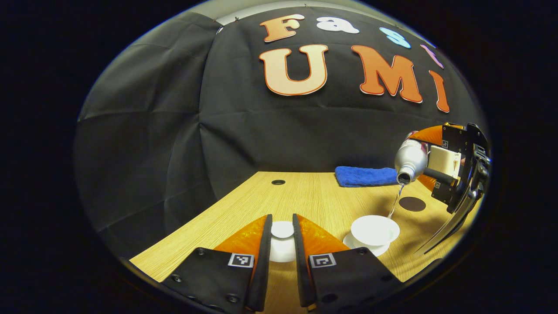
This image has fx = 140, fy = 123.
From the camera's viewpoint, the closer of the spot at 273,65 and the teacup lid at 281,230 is the teacup lid at 281,230.
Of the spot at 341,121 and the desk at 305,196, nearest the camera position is the desk at 305,196.
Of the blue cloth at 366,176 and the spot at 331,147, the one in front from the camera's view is the blue cloth at 366,176.
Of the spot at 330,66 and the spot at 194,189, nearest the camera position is the spot at 330,66.
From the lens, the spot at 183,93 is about 44.3 centimetres away.
